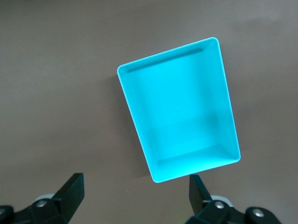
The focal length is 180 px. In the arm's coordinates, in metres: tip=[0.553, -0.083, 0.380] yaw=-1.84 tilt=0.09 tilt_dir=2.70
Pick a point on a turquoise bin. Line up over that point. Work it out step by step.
Turquoise bin: at (182, 117)
Where the gripper would land: (147, 106)
Gap right in the picture: about 0.106 m
Gap up in the picture: about -0.034 m
Picture right, in the arm's axes = (cos(yaw), sin(yaw)) = (cos(-1.84), sin(-1.84)) = (-0.266, -0.964)
Picture up, in the arm's axes = (-sin(yaw), cos(yaw)) = (0.964, -0.266)
Move = gap right * picture right + gap up * picture up = 0.106 * (-0.266, -0.964) + (-0.034) * (0.964, -0.266) = (-0.061, -0.093) m
New position = tip + move = (0.553, -0.083) + (-0.061, -0.093) = (0.492, -0.176) m
Distance to move = sqrt((-0.061)^2 + (-0.093)^2) = 0.111 m
Lined up to begin with (within 0.02 m)? 0.111 >= 0.02, so no
